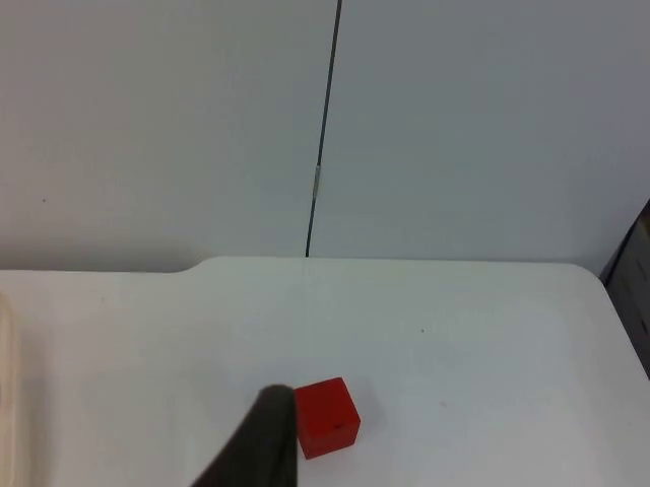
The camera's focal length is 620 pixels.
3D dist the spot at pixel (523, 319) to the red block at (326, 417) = 0.301 metres
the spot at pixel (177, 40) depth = 0.538 metres
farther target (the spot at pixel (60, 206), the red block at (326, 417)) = the spot at pixel (60, 206)
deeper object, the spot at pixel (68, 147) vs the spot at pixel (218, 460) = the spot at pixel (68, 147)
